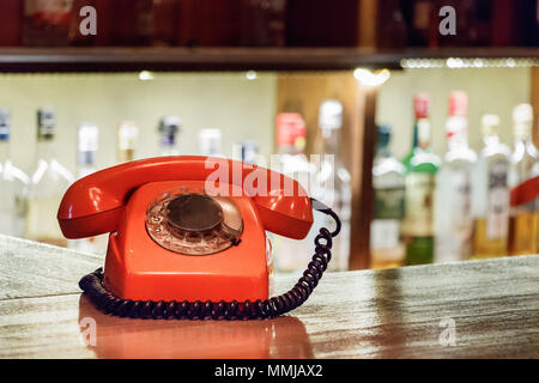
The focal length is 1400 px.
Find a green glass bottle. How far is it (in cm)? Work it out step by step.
Position in the image: (419, 189)
Endpoints: (418, 263), (422, 93)
Apparent size = sqrt((422 - 418)^2 + (263 - 93)^2) = 170 px
Actual size ≈ 27.5 cm
Distance = focal length * actual size / apparent size = 1400 * 27.5 / 170 = 226.5 cm
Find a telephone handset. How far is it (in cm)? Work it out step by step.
Position in the image: (192, 236)
Endpoints: (60, 226), (331, 245)
Apparent size = sqrt((331 - 60)^2 + (245 - 226)^2) = 272 px
Actual size ≈ 26.5 cm
Distance = focal length * actual size / apparent size = 1400 * 26.5 / 272 = 136.4 cm
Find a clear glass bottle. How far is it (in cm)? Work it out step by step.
Position in the image: (334, 182)
Endpoints: (328, 99), (340, 271)
Apparent size = sqrt((340 - 328)^2 + (271 - 99)^2) = 172 px
Actual size ≈ 27.2 cm
Distance = focal length * actual size / apparent size = 1400 * 27.2 / 172 = 221.4 cm
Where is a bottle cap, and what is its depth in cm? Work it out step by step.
Position in the image: (291, 131)
Endpoints: (285, 113), (298, 150)
Apparent size = sqrt((298 - 285)^2 + (150 - 113)^2) = 39 px
Actual size ≈ 6.2 cm
Distance = focal length * actual size / apparent size = 1400 * 6.2 / 39 = 222.6 cm
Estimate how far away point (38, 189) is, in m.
2.17
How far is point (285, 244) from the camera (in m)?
2.19
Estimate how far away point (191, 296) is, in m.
1.31
